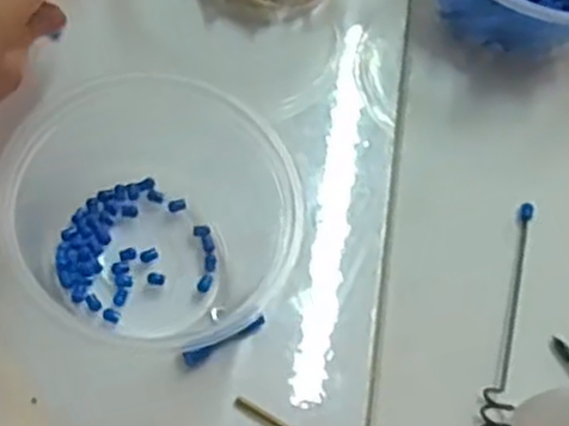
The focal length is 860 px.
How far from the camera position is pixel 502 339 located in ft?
1.268

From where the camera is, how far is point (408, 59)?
0.441 metres

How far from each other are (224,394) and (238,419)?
0.011 m

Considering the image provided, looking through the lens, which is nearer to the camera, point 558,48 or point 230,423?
point 230,423

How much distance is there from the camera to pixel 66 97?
380 millimetres

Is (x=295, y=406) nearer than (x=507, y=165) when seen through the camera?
Yes

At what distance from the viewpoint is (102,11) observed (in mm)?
416

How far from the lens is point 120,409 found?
13.52 inches

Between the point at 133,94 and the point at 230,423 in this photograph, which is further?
the point at 133,94

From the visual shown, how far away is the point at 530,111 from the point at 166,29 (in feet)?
0.580

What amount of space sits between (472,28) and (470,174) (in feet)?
0.233

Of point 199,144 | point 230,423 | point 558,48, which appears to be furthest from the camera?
point 558,48

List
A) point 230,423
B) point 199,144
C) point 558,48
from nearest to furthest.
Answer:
point 230,423 → point 199,144 → point 558,48

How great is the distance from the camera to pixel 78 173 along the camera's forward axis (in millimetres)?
371

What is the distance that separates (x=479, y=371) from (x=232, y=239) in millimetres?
114

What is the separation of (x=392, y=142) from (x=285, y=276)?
0.088 meters

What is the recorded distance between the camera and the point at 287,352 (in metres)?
0.365

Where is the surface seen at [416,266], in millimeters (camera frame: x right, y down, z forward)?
(55, 23, 396)

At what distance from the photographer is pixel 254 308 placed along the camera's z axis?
0.369m

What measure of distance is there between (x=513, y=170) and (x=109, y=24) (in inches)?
7.87

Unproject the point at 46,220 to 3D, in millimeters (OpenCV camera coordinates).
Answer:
(-103, 3, 361)

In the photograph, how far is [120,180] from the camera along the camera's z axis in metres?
0.376

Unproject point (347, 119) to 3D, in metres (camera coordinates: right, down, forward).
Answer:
(0.027, -0.043, 0.415)
